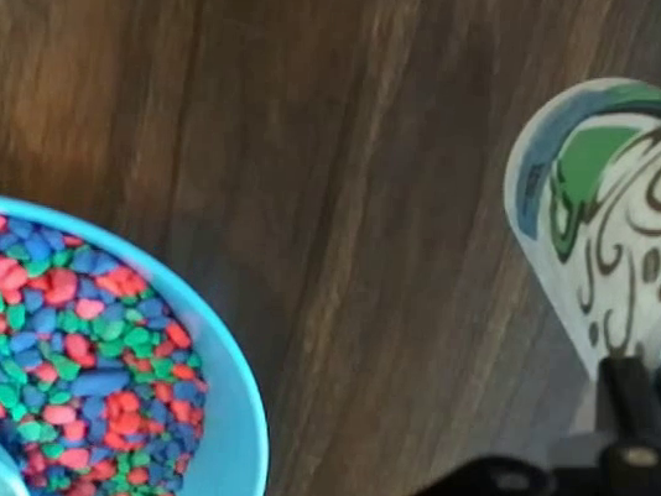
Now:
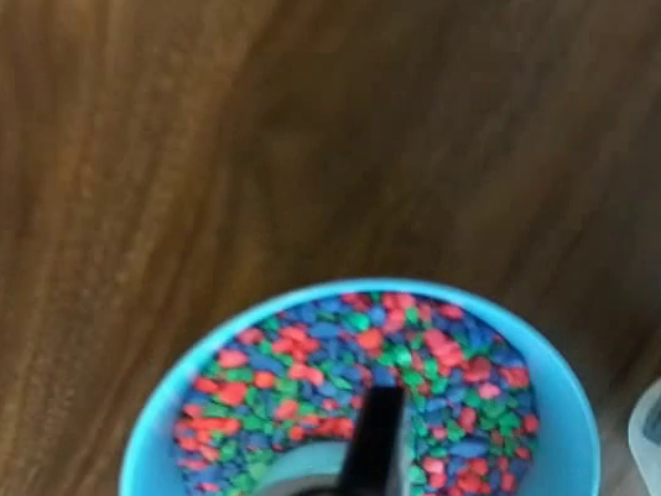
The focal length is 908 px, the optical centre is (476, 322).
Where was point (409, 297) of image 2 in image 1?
out of view
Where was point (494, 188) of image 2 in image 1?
[44, 61]
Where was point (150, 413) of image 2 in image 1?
out of view
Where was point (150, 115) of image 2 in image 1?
out of view
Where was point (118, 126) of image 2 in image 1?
out of view
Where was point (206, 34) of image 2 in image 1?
out of view
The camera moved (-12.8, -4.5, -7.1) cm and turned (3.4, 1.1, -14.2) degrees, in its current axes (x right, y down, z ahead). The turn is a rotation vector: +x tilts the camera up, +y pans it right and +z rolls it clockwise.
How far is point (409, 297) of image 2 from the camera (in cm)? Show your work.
Same point in image 1: out of view, so can't triangulate
Estimated depth ≈ 32.8 cm
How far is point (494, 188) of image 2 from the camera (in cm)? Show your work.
Same point in image 1: (44, 61)
Lens distortion: small
Corrected for the turn = (44, 61) rotated by (-3.4, -1.1, 14.2) degrees = (101, 17)
Disparity in x = 101 − 494 = -393 px
Pixels from centre = 101 − 476 = -375 px
Depth = (focal length × move right − pixels from centre × move ahead) ÷ disparity = (908 × (-12.8) − (-375) × (-7.1)) ÷ (-393) = (-11622.4 − 2662.5) ÷ (-393) = -14284.9 ÷ (-393) = 36.3 cm
